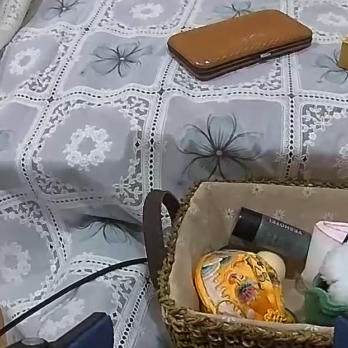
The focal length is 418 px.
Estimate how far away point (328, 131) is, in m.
0.352
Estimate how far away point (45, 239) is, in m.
0.418
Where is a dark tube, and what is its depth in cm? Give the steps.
Location: (271, 229)
Edges: (235, 224), (306, 256)
Span in pixels = sqrt((306 - 235)^2 + (256 - 224)^2) = 78 px
True span ≈ 6.9 cm
Distance = focal length * true span / span in pixels = 418 * 6.9 / 78 = 37.0 cm
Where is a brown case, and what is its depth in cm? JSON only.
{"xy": [240, 42], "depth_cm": 40.7}
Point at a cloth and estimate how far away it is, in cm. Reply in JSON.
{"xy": [87, 149], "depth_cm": 34.9}
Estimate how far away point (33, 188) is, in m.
0.369
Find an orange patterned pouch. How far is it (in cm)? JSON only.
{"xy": [237, 285], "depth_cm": 27.9}
